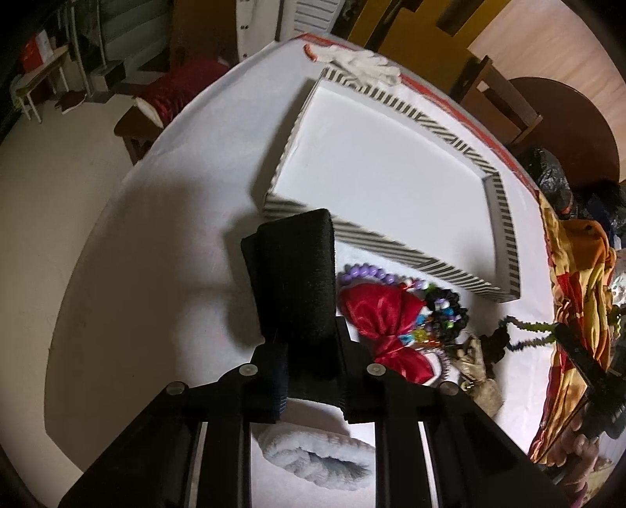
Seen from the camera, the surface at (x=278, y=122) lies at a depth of 23.0 cm.
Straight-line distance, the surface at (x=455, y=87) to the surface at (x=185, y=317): 109.7 cm.
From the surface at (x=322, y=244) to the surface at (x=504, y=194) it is 36.6 cm.
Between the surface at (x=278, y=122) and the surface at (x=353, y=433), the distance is 31.5 cm.
